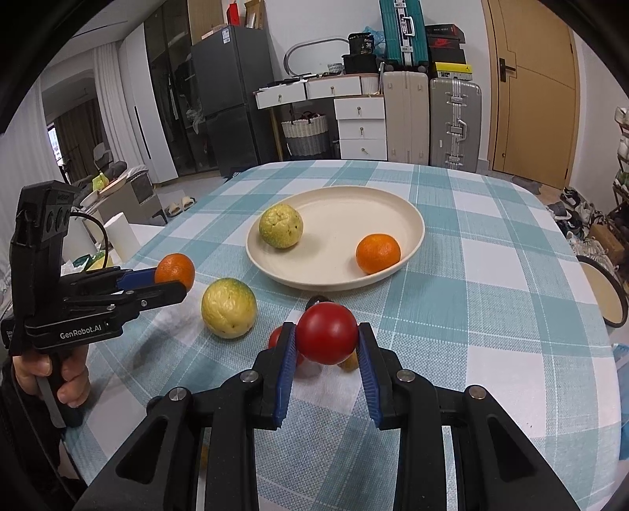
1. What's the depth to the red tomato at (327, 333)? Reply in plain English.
Somewhere near 0.11 meters.
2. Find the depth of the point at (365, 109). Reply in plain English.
Roughly 1.31 meters from the viewpoint.
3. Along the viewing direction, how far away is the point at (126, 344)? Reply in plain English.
I'd estimate 0.19 meters.
